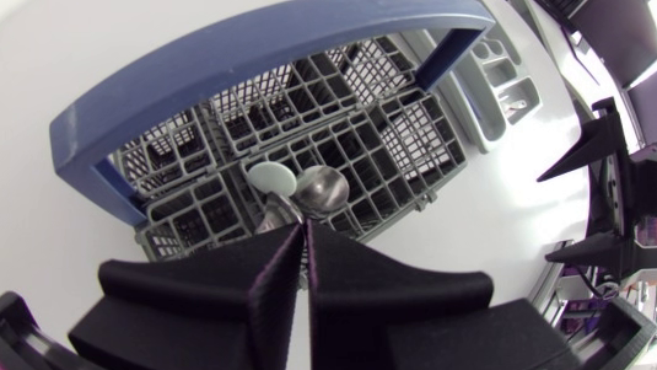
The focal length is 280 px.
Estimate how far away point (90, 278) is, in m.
0.188
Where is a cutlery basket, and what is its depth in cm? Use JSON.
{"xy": [265, 39], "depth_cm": 6.2}
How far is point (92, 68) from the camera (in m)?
0.257
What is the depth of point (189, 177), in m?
0.135
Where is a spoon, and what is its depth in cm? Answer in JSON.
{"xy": [321, 187], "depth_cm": 13.6}
